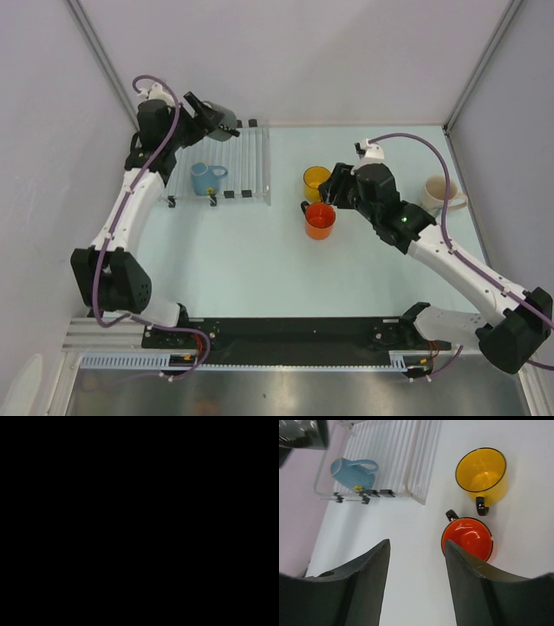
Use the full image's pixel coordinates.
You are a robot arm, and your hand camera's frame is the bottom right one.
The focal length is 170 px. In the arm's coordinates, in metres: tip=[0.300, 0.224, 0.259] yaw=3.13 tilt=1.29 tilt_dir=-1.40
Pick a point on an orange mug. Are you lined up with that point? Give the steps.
Orange mug: pixel (468, 539)
Going straight down, the gripper lands at: (481, 565)
Offset right in the picture ≈ -0.015 m
Offset up in the picture ≈ 0.053 m
Picture right, in the arm's axes = (cos(yaw), sin(yaw)) = (cos(3.13), sin(3.13)) = (-1.000, 0.012)
Picture up, in the arm's axes = (-sin(yaw), cos(yaw)) = (-0.012, -1.000)
Move = offset right × picture right + offset up × picture up = -0.015 × (-1.000, 0.012) + 0.053 × (-0.012, -1.000) = (0.014, -0.053) m
New position = tip + move = (0.300, 0.224) + (0.014, -0.053) = (0.314, 0.171) m
Distance to move = √(0.014² + (-0.053)²) = 0.055 m
Lined up (within 0.02 m)? 0.055 ≥ 0.02, so no
